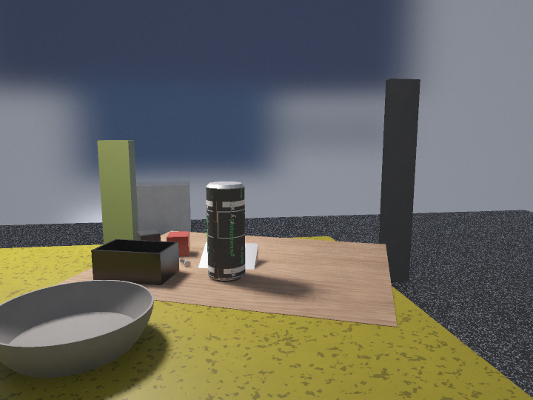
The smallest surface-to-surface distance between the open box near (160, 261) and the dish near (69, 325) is 3 in.
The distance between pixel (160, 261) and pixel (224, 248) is 3 in.
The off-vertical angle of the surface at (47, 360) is 22°.
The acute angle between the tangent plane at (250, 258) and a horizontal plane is 29°.
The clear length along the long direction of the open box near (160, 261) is 4 in.
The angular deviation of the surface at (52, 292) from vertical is 13°.
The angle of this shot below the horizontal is 9°.
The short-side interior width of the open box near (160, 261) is 2 in.
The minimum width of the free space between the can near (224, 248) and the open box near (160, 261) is 2 in.
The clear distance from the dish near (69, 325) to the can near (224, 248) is 5 in.
